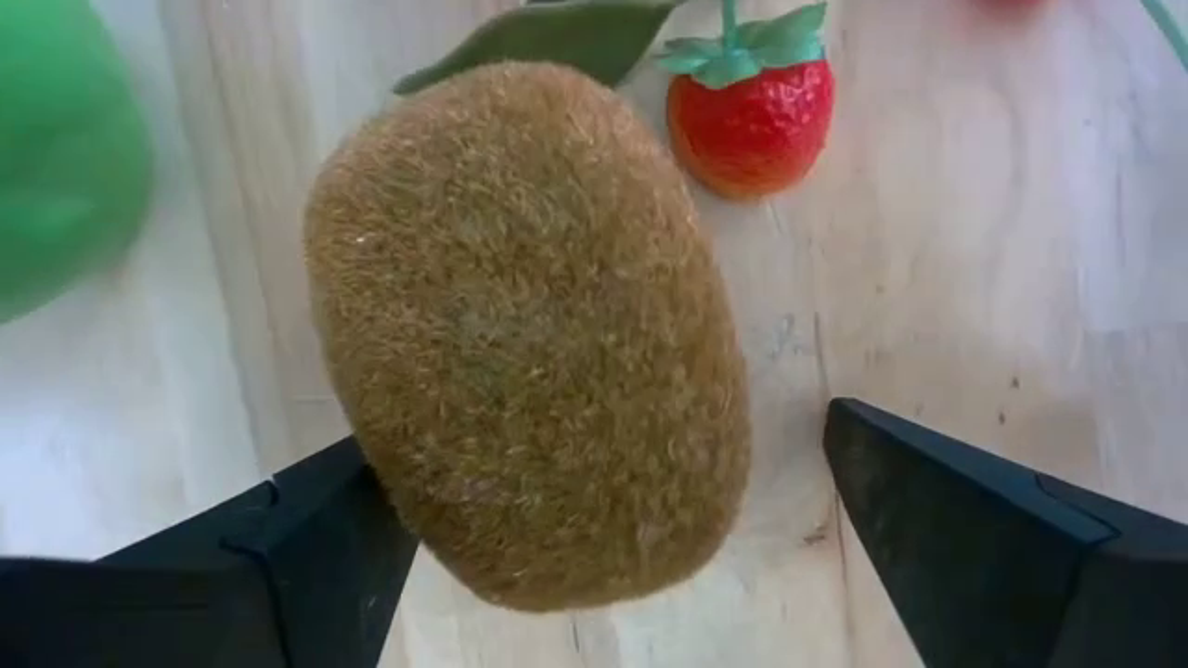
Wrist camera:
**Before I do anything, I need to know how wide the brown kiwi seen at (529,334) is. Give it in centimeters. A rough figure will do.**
~5 cm

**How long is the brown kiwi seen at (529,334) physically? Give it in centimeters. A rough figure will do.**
~7 cm

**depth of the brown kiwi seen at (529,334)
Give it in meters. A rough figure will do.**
~0.07 m

